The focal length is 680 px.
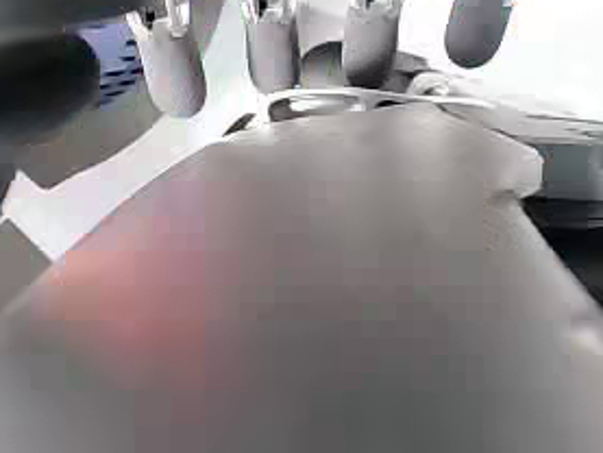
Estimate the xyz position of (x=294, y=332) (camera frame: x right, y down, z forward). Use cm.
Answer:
(-0.1, 1.0, 6.2)

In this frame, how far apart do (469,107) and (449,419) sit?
0.371ft

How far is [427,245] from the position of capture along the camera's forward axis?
77 millimetres

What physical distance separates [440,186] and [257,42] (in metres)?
0.094

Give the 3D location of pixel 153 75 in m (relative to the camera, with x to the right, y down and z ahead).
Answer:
(-0.034, -0.035, 0.160)

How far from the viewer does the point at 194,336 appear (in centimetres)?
6.1

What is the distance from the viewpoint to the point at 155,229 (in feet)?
0.247

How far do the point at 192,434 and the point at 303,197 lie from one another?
43 millimetres

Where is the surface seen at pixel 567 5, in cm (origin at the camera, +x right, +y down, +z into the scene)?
(22.4, -18.5, 58.2)

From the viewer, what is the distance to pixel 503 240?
0.258 feet

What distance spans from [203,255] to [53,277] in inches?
0.63

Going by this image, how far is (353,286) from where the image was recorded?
0.067m

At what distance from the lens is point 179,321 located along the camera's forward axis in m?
0.063

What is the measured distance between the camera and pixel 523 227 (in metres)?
0.083

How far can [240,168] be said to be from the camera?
98 millimetres

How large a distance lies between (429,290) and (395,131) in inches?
1.92

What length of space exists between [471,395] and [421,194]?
3.8 cm

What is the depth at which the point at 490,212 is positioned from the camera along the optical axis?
0.279 ft
